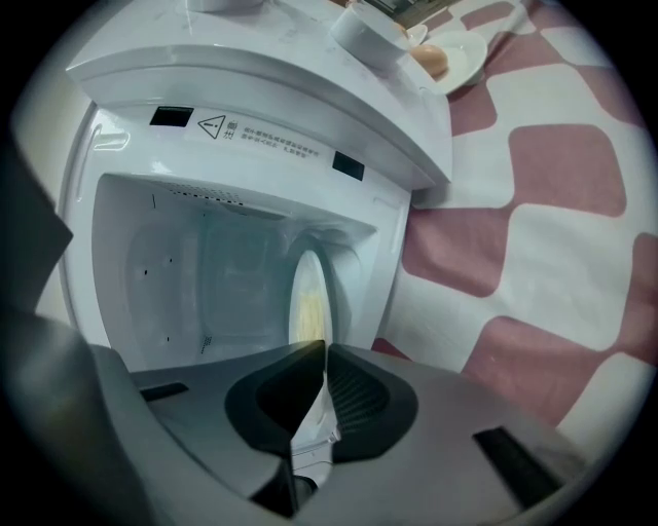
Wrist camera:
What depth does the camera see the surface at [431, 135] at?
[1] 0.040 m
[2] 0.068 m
2
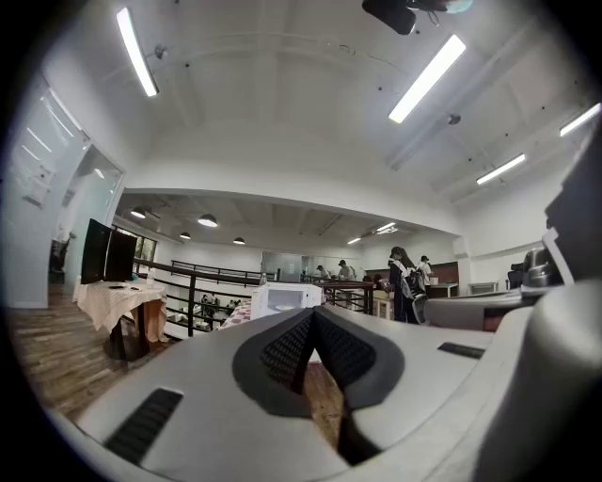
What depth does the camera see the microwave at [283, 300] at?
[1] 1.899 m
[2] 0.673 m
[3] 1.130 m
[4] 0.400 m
3
